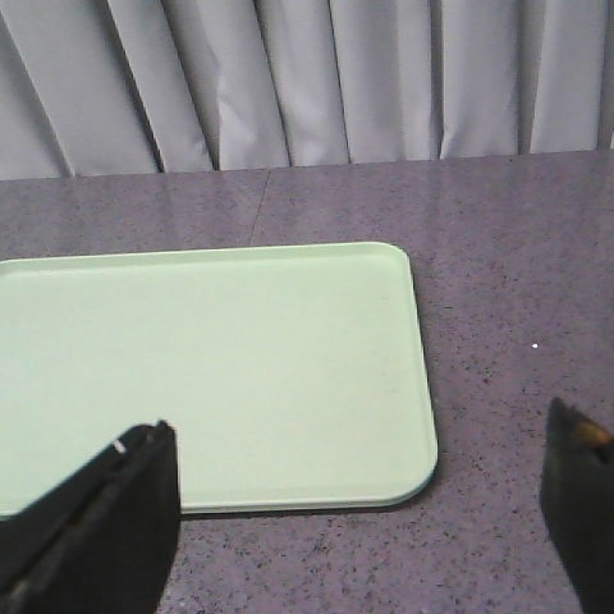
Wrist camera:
<question>In order to align with the tray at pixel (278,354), should the arm translate left or right?</question>
<answer>Left.</answer>
<question>In the direction the fingers point, how far is the tray ahead of the jaws? I need it in mm.</question>
<answer>303 millimeters.</answer>
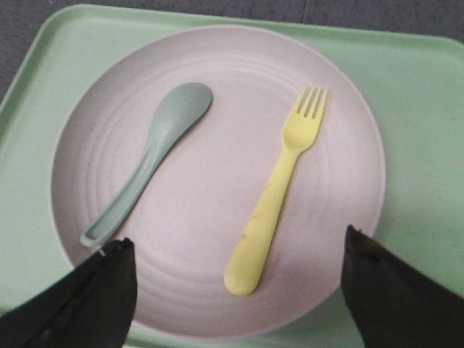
<question>In order to align with the green tray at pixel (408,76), should the arm translate left or right?</question>
<answer>Right.</answer>
<question>In the direction the fingers point, how far is the green tray ahead of the jaws? I need it in mm.</question>
<answer>196 millimeters.</answer>
